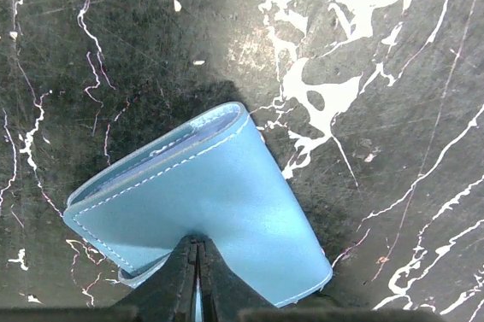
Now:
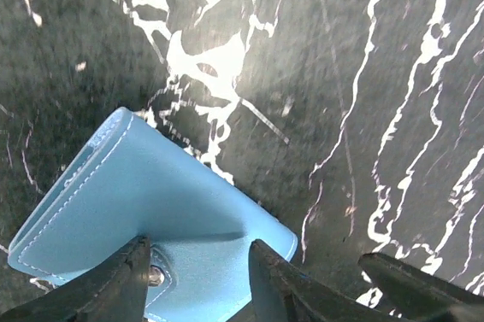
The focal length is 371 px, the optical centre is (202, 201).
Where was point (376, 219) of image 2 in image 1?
[402, 274]
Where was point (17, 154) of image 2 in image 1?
[103, 125]
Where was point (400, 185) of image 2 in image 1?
[438, 251]
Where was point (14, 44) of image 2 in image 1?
[144, 23]
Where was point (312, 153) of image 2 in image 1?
[374, 201]
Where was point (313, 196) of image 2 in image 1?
[356, 239]
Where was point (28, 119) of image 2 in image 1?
[127, 96]
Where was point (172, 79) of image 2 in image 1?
[279, 99]
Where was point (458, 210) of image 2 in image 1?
[477, 286]
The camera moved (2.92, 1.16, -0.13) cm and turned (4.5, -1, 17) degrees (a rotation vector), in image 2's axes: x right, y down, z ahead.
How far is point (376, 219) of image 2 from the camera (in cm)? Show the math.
Match in image 1: (402, 274)
Lens distortion: small
With the camera's turn undone = (402, 274) rotated by (-4.5, 1, -17) degrees = (430, 241)
Shift in x = 430 - 376 = 54 px
Pixels from centre = 430 - 202 = 228 px
Depth = (focal length × move right - pixels from centre × move ahead) / shift = (371 × 2.92 - 228 × (-0.13)) / 54 = (1083.32 - (-29.64)) / 54 = 1112.96 / 54 = 20.6 cm
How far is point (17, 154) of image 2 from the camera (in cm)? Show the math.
Match in image 1: (103, 125)
Lens distortion: small
With the camera's turn undone = (103, 125) rotated by (-4.5, 1, -17) degrees = (97, 185)
Shift in x = 97 - 17 = 80 px
Pixels from centre = 97 - 202 = -105 px
Depth = (focal length × move right - pixels from centre × move ahead) / shift = (371 × 2.92 - (-105) × (-0.13)) / 80 = (1083.32 - 13.65) / 80 = 1069.67 / 80 = 13.4 cm
